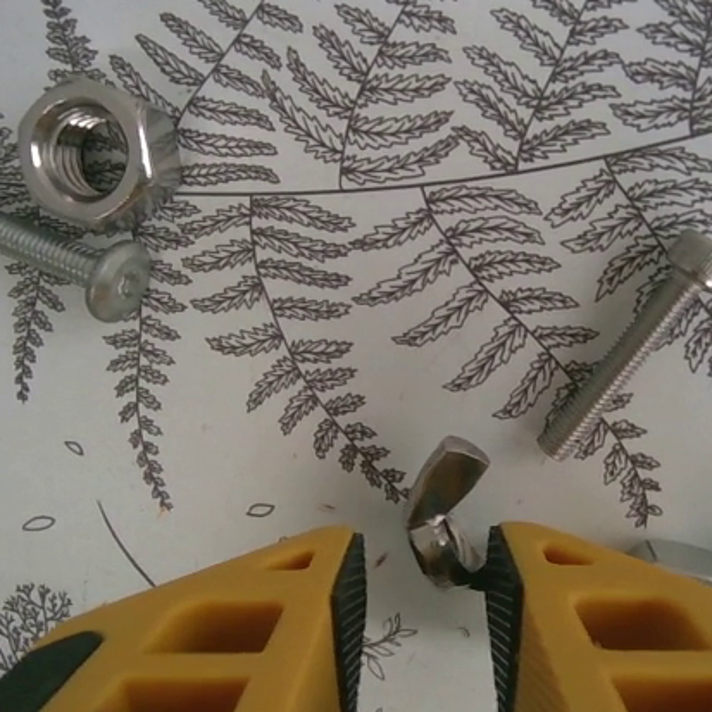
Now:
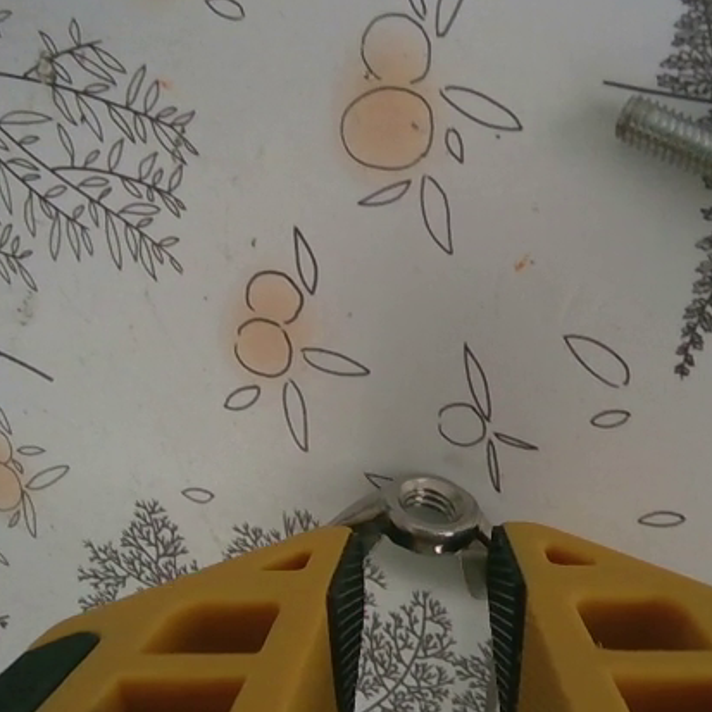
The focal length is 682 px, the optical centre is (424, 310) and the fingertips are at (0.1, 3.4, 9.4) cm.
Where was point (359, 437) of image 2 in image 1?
out of view
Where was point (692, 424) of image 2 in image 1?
[40, 440]
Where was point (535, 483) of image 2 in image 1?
out of view
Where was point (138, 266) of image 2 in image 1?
out of view
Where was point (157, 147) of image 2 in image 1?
out of view
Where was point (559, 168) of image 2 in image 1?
out of view
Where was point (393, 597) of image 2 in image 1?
out of view
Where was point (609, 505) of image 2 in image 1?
out of view
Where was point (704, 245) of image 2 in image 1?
[13, 294]
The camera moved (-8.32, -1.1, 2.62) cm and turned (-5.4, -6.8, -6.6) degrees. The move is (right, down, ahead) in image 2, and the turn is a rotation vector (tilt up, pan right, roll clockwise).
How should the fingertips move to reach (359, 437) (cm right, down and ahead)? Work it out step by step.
In image 1: out of view, so can't triangulate
Depth by eye ~ 10.0 cm
Right of the camera = (x - centre x) * depth / focal length = (359 - 424) * 10.0 / 682 = -1.0 cm
Down from the camera = (y - centre y) * depth / focal length = (437 - 310) * 10.0 / 682 = 1.9 cm
From the fingertips = (right, down, depth) - fingertips = (-1.0, 1.9, 10.0) - (0.1, 3.4, 9.4) = (-1.1, -1.5, 0.6) cm
Between the fingers? maybe
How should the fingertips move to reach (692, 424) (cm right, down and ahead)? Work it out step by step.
In image 1: (40, 440)
Lens distortion: small
Without the rotation = (40, 440) rotated by (5.4, 6.8, 6.6) degrees = (136, 332)
Disparity in x = 136 - 692 = -556 px
Pixels from centre = 136 - 424 = -288 px
Depth = (focal length * move right - pixels from centre * move ahead) / disparity = (682 * (-8.32) - (-288) * 2.62) / (-556) = (-5674.24 - (-754.56)) / (-556) = -4919.68 / (-556) = 8.8 cm
Right of the camera = (x - centre x) * depth / focal length = (692 - 424) * 8.8 / 682 = 3.5 cm
Down from the camera = (y - centre y) * depth / focal length = (424 - 310) * 8.8 / 682 = 1.5 cm
From the fingertips = (right, down, depth) - fingertips = (3.5, 1.5, 8.8) - (0.1, 3.4, 9.4) = (3.4, -1.9, -0.6) cm
Between the fingers? no
